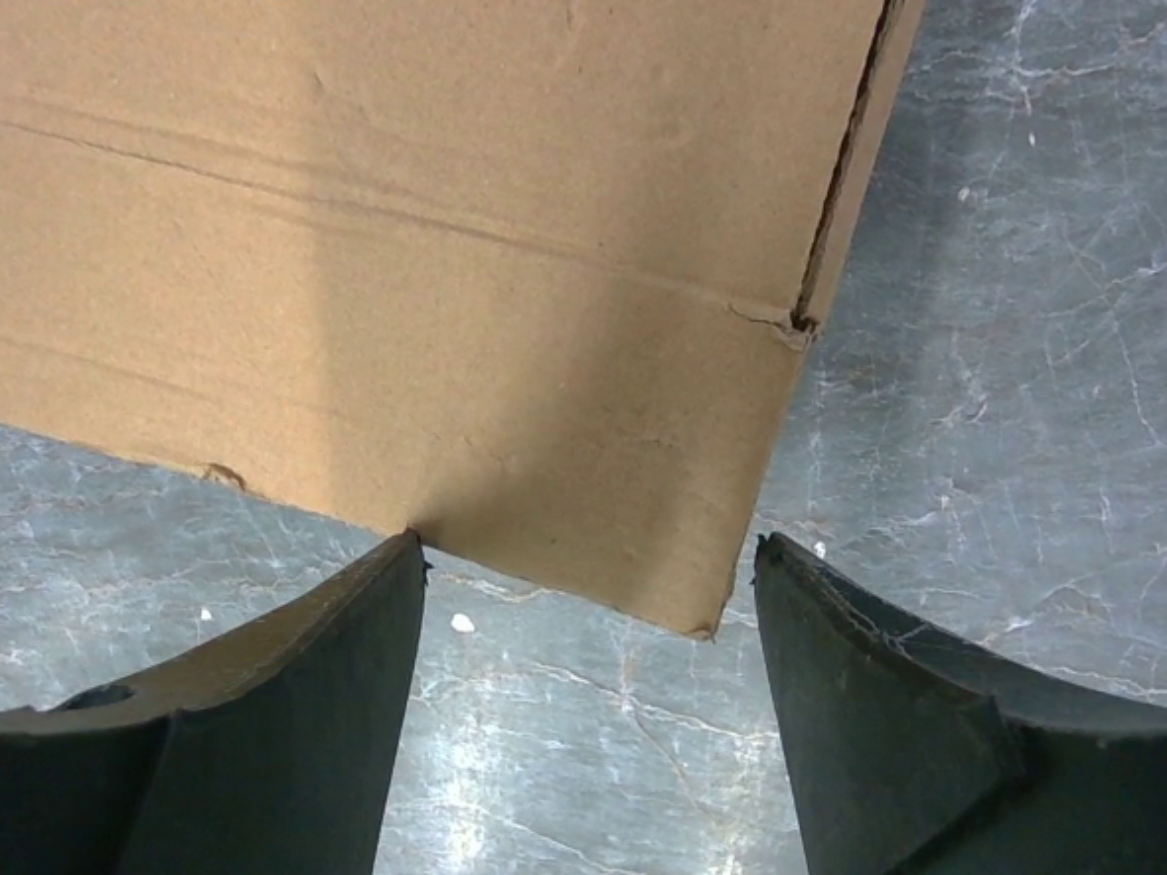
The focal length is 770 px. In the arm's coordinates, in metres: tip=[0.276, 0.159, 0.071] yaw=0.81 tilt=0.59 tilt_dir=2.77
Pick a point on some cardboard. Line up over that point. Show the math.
Cardboard: at (445, 265)
Spot straight below the gripper: (586, 553)
Gap right in the picture: about -0.022 m
Gap up in the picture: about 0.055 m
Picture right, in the arm's axes = (cos(yaw), sin(yaw)) = (cos(0.81), sin(0.81)) = (0.689, 0.724)
Picture up, in the arm's axes = (-sin(yaw), cos(yaw)) = (-0.724, 0.689)
Move = gap right * picture right + gap up * picture up = -0.022 * (0.689, 0.724) + 0.055 * (-0.724, 0.689) = (-0.055, 0.022) m
Target = tip + move = (0.276, 0.159) + (-0.055, 0.022) = (0.221, 0.181) m
Length of the move = sqrt((-0.055)^2 + 0.022^2) = 0.059 m
Lined up before moving (within 0.02 m)? 0.059 >= 0.02, so no
